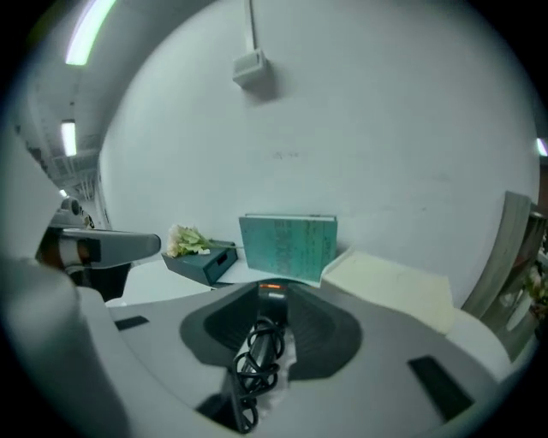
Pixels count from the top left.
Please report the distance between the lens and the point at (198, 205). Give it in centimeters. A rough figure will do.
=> around 44 centimetres
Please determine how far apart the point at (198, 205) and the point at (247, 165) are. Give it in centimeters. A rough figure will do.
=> around 25 centimetres
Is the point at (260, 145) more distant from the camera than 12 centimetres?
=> yes
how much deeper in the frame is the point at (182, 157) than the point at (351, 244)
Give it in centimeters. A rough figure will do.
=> around 8 centimetres
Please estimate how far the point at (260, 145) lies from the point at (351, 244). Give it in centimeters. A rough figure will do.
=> around 36 centimetres
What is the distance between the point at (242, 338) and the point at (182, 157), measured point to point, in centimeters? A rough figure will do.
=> around 57 centimetres
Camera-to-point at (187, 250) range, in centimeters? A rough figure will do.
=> around 36 centimetres
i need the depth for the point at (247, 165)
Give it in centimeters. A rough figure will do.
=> around 34 centimetres
